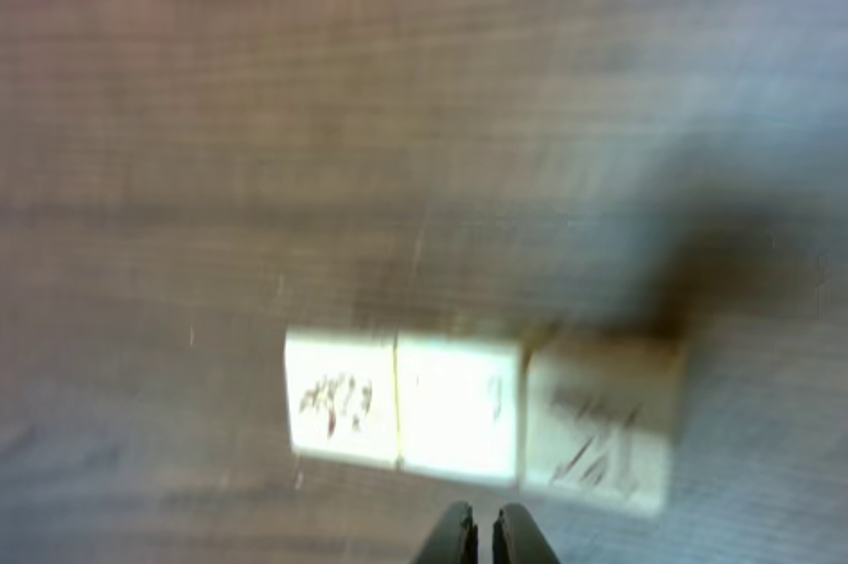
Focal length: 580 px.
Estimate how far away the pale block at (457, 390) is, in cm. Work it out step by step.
Real size ≈ 3.1 cm
Edge pixels: (454, 477), (459, 341)
Apparent size = √((459 − 454)² + (477 − 341)²) = 136 px
Distance = focal length × real size ÷ apparent size = 580 × 3.1 ÷ 136 = 13.2 cm
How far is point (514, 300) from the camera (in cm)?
15.0
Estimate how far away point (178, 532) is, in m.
0.212
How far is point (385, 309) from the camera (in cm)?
16.4
